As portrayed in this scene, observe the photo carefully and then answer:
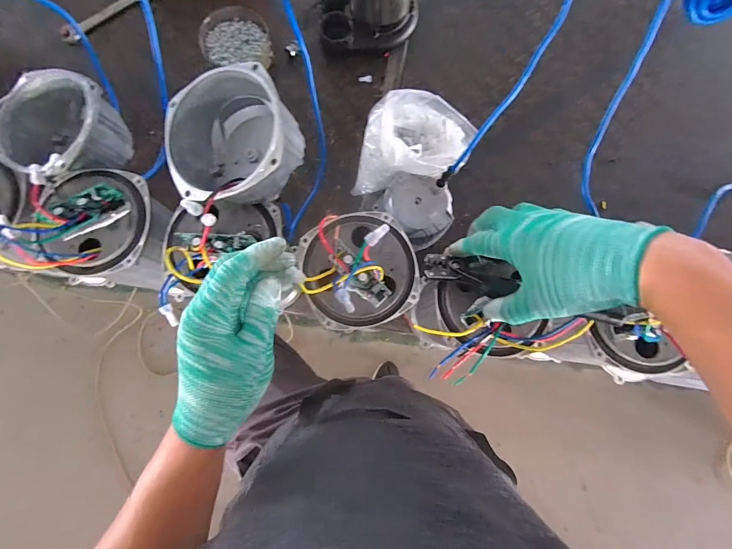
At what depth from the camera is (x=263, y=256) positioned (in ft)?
0.84

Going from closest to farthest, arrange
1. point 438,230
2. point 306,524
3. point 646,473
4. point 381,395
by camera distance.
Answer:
point 306,524, point 381,395, point 438,230, point 646,473

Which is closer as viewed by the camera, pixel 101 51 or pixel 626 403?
pixel 101 51

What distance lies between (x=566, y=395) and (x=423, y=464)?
144.1 centimetres

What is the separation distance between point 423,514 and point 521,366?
1.48 meters

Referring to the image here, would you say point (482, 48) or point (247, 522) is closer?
point (247, 522)

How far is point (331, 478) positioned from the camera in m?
0.29

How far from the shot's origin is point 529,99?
2.277 ft

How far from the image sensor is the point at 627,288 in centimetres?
24.5

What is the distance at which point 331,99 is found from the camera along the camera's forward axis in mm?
686

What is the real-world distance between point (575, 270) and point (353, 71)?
2.091 feet

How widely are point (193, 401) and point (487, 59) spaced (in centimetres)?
82.8

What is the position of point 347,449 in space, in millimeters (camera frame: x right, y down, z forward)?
(-19, 170, 328)

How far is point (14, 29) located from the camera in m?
0.69

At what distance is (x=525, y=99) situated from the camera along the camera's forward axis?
693 mm

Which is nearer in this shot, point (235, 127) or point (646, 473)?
point (235, 127)

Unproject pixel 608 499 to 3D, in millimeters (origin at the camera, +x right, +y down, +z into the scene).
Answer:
(930, 865, 1332)

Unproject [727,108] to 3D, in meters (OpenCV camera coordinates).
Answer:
(0.756, -0.350, 0.721)

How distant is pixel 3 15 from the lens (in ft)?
2.28

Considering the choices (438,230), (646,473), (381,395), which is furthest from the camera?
(646,473)

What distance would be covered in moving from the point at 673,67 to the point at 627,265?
0.71 metres

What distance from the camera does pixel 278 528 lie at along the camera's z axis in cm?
23.0

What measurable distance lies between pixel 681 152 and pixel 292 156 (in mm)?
803
